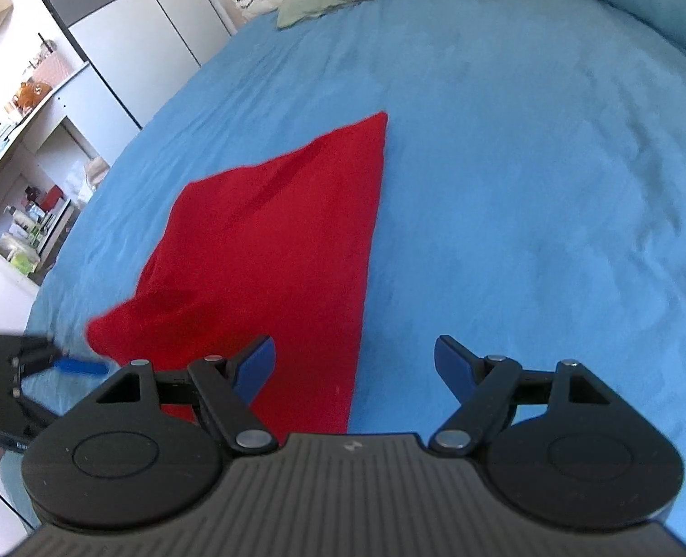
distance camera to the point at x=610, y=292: 16.2 centimetres
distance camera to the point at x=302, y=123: 38.2 centimetres
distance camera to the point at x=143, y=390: 7.1 centimetres
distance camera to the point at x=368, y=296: 21.6 centimetres
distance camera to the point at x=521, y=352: 16.4 centimetres
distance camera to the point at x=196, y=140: 47.8 centimetres
